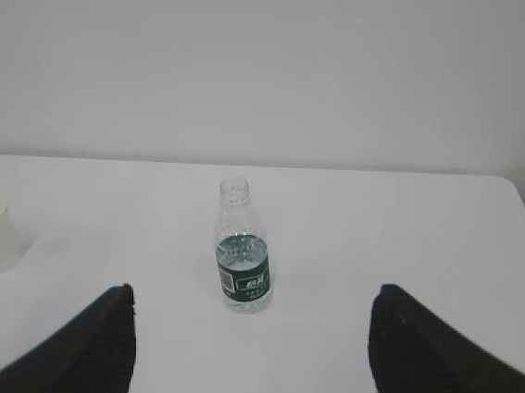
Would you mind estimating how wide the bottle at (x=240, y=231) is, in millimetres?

53 millimetres

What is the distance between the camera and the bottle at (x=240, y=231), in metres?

0.475 metres

